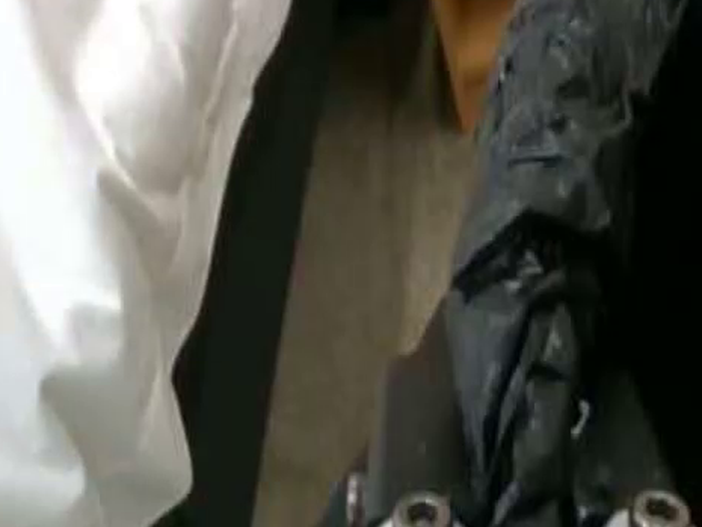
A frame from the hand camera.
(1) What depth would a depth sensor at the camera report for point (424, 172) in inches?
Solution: 38
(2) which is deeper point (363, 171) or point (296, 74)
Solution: point (363, 171)
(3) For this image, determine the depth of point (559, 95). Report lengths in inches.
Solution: 5
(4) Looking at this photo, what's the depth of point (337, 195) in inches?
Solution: 40
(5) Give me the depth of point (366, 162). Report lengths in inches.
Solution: 41
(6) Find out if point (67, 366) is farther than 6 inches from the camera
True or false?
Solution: True.
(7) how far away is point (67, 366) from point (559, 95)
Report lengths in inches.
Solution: 6
